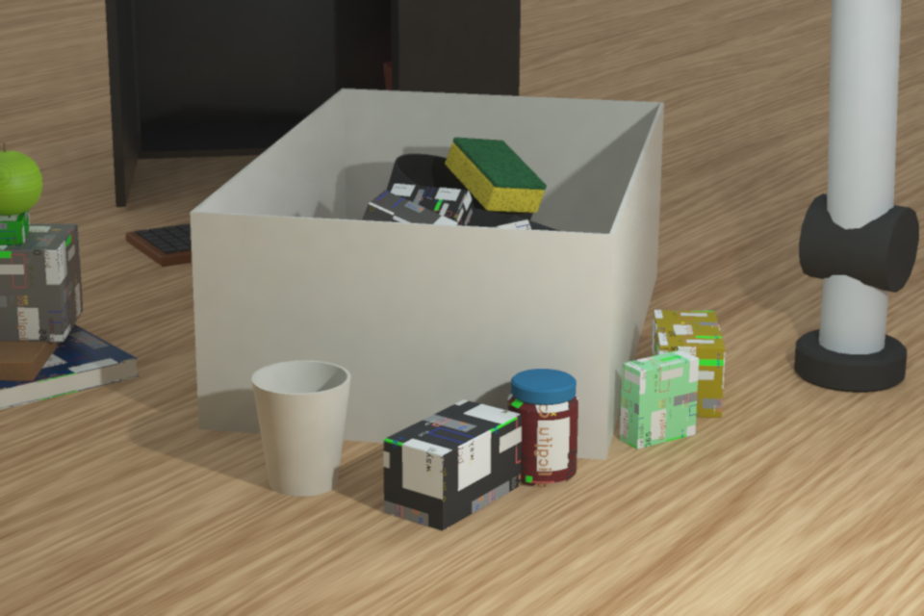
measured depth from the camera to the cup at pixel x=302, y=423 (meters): 1.6
